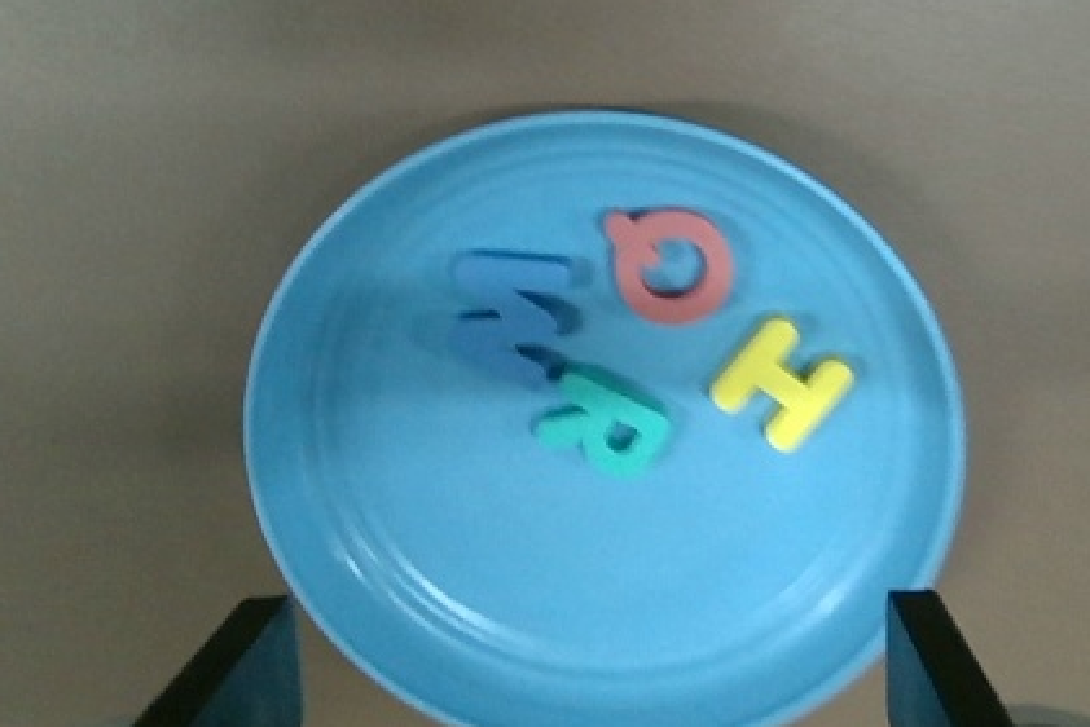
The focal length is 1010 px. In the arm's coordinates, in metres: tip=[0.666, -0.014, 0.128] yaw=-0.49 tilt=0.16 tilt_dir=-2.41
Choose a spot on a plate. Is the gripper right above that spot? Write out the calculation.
Plate: pixel (604, 617)
Going straight down, the gripper lands at: (641, 336)
Offset right in the picture ~ -0.013 m
Offset up in the picture ~ -0.090 m
Picture right, in the arm's axes = (cos(yaw), sin(yaw)) = (cos(-0.49), sin(-0.49)) = (0.882, -0.471)
Picture up, in the arm's axes = (-sin(yaw), cos(yaw)) = (0.471, 0.882)
Move = offset right * picture right + offset up * picture up = -0.013 * (0.882, -0.471) + (-0.090) * (0.471, 0.882) = (-0.054, -0.073) m
Goal = tip + move = (0.666, -0.014) + (-0.054, -0.073) = (0.612, -0.087) m
Distance to move = sqrt((-0.054)**2 + (-0.073)**2) = 0.091 m
Lined up (within 0.02 m)? 0.091 >= 0.02, so no
